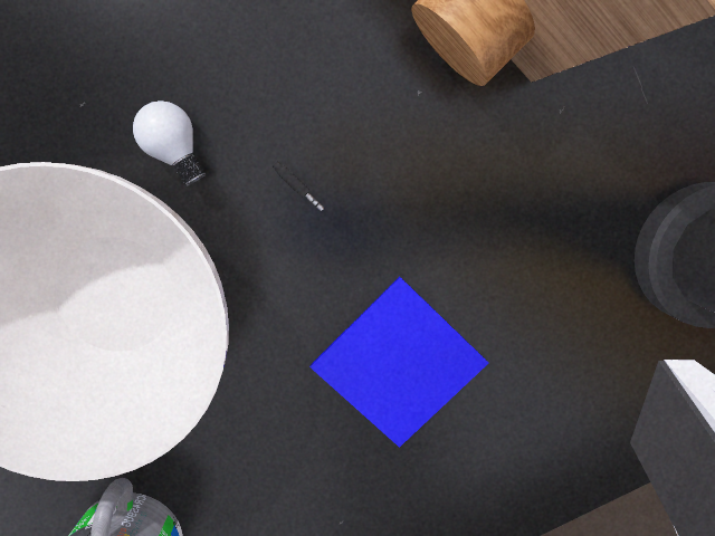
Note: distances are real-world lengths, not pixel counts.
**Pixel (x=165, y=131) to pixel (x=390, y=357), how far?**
Around 19.1 cm.

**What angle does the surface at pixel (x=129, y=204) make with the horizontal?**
Around 52 deg.

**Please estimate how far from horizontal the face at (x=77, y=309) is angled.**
Around 0 deg.

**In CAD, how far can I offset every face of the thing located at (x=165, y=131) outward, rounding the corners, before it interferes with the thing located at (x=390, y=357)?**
Around 12.8 cm.

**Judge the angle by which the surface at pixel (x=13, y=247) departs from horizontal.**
Around 47 deg.

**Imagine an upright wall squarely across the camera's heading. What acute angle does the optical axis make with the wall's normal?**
Around 78 deg.

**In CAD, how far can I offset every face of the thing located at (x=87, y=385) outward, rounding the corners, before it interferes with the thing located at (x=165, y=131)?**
Around 2.2 cm.

